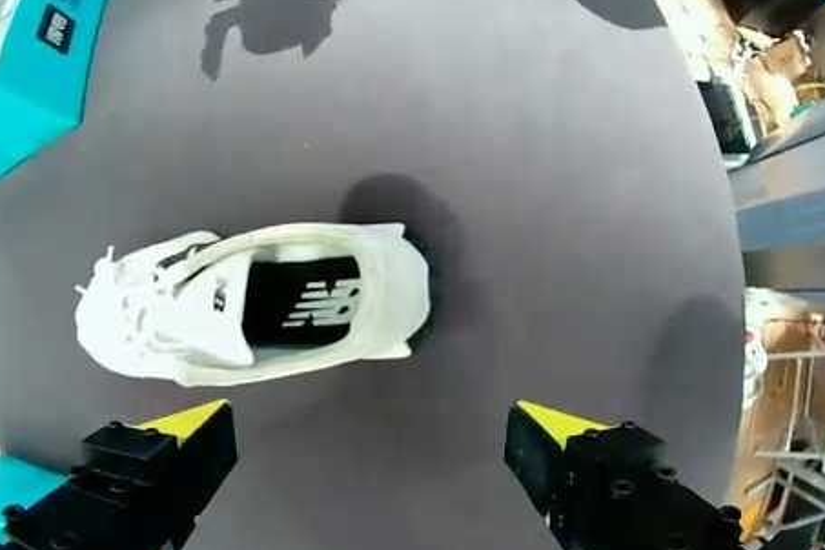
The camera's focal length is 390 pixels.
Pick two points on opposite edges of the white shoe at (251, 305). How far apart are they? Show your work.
Real span: about 7.7 cm
Edges: (246, 233), (258, 380)
Apparent span = sqrt((258 - 246)^2 + (380 - 233)^2) = 147 px
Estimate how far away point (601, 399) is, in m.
0.249
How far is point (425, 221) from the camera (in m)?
0.273
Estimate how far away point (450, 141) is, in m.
0.273
